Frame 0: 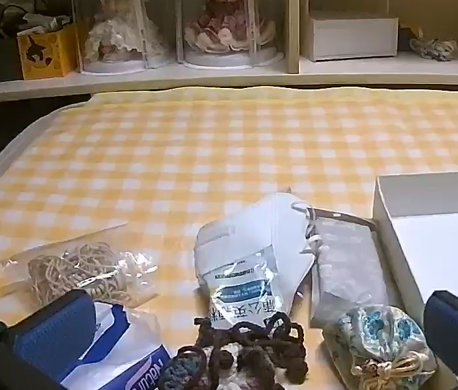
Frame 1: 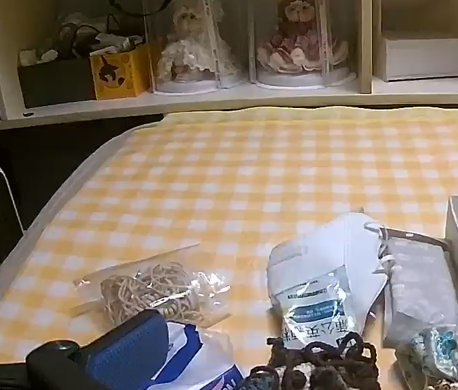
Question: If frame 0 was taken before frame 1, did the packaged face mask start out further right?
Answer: No.

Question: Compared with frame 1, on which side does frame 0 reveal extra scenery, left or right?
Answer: Right.

